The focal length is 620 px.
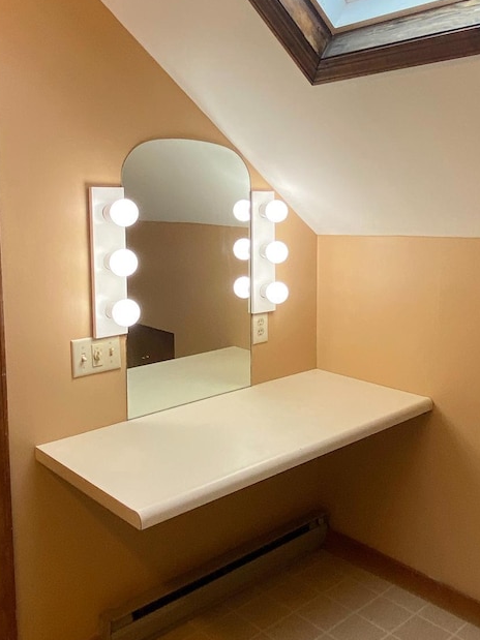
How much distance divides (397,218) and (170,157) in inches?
29.8

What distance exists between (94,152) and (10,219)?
302 millimetres

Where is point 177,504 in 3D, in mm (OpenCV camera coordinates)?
(-139, 411, 1428)

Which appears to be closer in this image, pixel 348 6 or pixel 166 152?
pixel 348 6

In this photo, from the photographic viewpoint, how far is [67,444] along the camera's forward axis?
1.74m

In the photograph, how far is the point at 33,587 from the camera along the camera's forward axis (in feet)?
5.83

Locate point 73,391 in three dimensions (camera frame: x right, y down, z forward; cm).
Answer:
(-46, 20, 177)

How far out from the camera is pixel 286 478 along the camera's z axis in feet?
7.93

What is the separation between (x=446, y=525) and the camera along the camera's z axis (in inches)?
82.3

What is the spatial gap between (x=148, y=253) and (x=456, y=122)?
3.12 ft

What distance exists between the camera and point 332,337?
237cm

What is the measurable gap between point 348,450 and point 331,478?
0.18m

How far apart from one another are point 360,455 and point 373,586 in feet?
1.47

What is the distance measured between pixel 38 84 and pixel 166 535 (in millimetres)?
1418

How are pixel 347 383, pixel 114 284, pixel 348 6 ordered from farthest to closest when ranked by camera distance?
pixel 347 383 → pixel 114 284 → pixel 348 6

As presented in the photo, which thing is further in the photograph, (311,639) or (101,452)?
(311,639)

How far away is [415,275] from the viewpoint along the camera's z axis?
6.69 feet

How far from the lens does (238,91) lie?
1.77 meters

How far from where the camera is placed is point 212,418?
6.32 feet

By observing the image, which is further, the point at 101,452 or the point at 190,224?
the point at 190,224

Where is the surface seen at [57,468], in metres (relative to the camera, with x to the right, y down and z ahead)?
(-0.47, 0.38, 1.64)

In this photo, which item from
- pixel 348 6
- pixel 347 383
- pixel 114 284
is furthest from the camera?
pixel 347 383

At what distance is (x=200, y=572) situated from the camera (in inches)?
83.7
